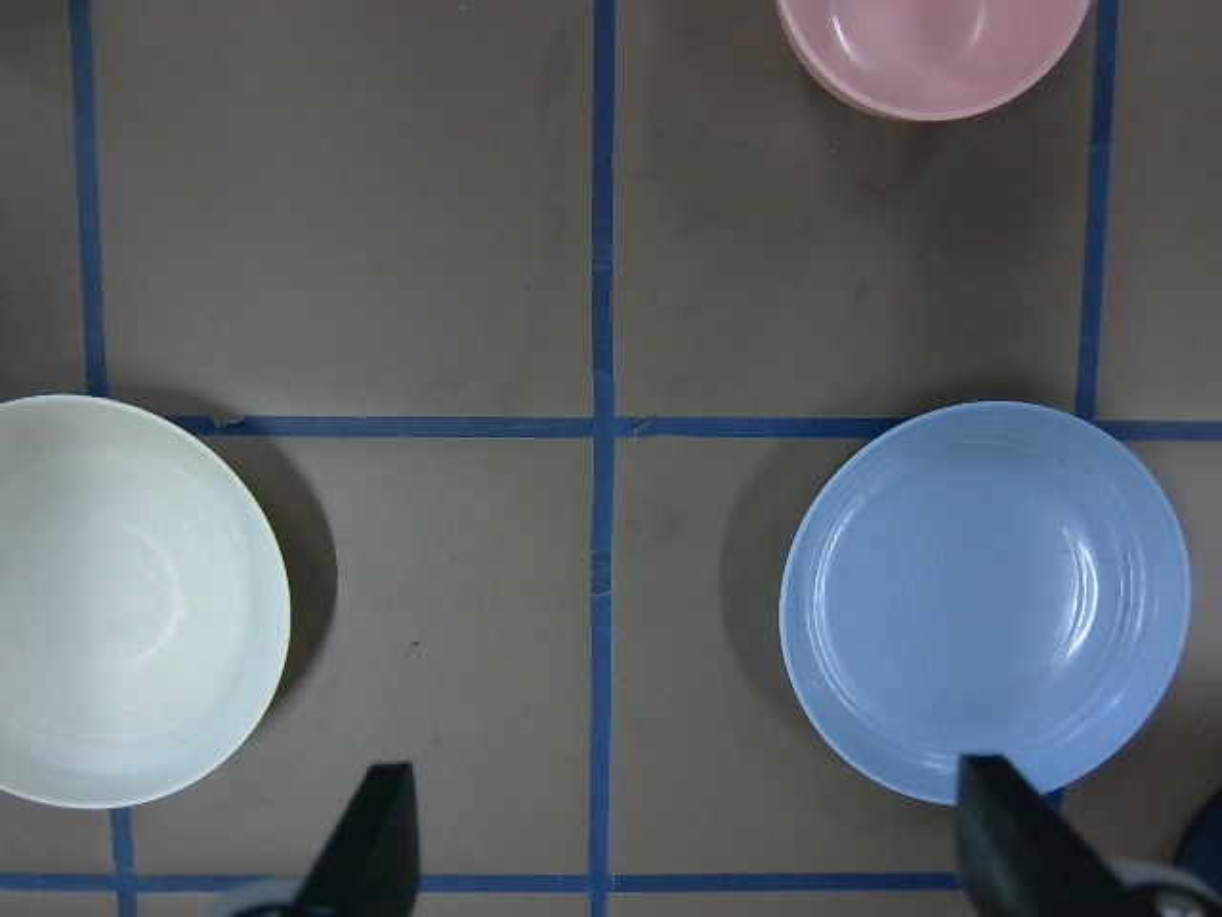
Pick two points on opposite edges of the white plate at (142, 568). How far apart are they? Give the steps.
Actual size ≈ 18.8 cm
Edge pixels: (145, 413), (145, 799)
Size in the image = 799 − 413 = 386 px
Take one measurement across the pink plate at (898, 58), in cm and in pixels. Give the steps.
Actual size ≈ 10.7 cm
Edge pixels: (802, 60), (1056, 60)
Size in the image = 1056 − 802 = 254 px
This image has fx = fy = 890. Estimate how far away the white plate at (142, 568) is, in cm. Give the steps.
Depth = focal length × actual size / size in the image = 890 × 18.8 / 386 = 43.3 cm
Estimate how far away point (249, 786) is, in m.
0.456
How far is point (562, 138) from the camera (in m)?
0.423
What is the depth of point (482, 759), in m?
0.456
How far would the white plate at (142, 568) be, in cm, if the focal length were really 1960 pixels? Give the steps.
Depth = focal length × actual size / size in the image = 1960 × 18.8 / 386 = 95.5 cm
